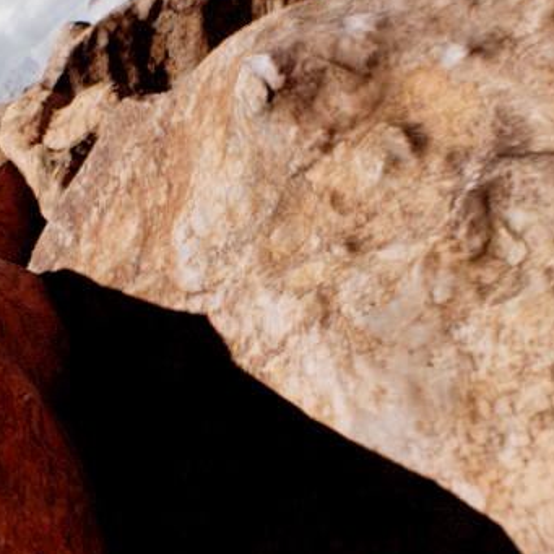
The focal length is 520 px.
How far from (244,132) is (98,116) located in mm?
20405

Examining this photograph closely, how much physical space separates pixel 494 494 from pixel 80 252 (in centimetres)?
1800

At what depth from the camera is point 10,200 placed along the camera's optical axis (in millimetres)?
32767

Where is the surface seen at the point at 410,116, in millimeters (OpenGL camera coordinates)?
(3306, 4137, -14163)

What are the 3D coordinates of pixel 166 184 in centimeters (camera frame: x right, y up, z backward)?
(-431, 357, -1962)

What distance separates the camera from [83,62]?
43712 mm

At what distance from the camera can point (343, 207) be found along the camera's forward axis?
14157 millimetres

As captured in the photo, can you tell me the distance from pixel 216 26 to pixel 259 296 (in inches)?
1400

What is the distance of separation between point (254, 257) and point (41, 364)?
28.4ft

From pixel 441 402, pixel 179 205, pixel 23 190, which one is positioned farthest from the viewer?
pixel 23 190

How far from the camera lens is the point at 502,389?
9.51m

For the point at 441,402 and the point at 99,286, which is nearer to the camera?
the point at 441,402

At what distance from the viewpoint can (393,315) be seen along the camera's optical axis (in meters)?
11.4

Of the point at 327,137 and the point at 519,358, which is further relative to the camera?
the point at 327,137

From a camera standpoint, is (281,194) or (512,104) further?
(281,194)

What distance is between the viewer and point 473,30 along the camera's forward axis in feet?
46.7

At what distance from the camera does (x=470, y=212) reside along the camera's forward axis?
1145cm

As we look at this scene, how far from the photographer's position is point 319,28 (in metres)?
15.7

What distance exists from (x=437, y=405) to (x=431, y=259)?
3.06m

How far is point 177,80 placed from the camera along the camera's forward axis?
44581 mm

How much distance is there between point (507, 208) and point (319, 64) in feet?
23.0

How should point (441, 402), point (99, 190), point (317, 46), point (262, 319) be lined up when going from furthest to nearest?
point (99, 190)
point (317, 46)
point (262, 319)
point (441, 402)

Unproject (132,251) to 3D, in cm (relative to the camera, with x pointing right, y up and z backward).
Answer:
(-572, 104, -1978)
